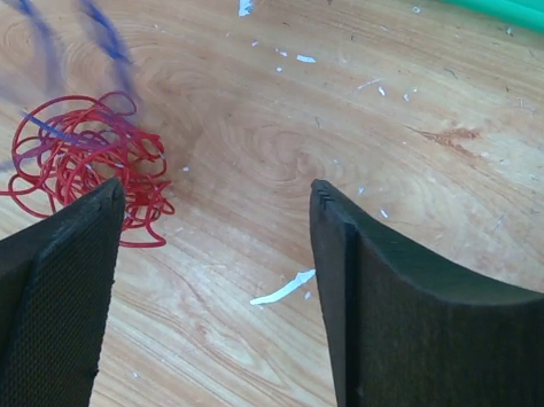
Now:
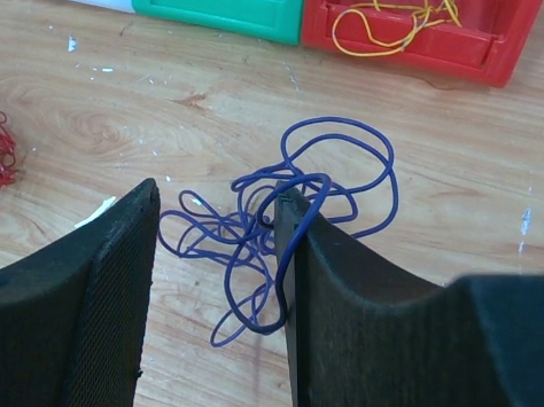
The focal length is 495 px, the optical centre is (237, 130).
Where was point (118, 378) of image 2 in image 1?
on the gripper
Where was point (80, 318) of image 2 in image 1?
on the gripper
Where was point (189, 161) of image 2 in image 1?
[443, 238]
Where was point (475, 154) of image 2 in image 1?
out of view
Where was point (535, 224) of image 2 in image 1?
out of view
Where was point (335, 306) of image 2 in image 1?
on the gripper
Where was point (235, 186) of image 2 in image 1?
hidden
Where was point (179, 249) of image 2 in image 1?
hidden
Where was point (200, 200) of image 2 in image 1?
hidden
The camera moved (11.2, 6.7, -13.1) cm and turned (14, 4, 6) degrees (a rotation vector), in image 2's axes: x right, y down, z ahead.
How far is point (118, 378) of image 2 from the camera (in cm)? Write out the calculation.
In image 1: it moves with the camera, so can't triangulate
Depth ≈ 9.4 cm
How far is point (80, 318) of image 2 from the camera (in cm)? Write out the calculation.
In image 1: it moves with the camera, so can't triangulate
Depth ≈ 7.2 cm
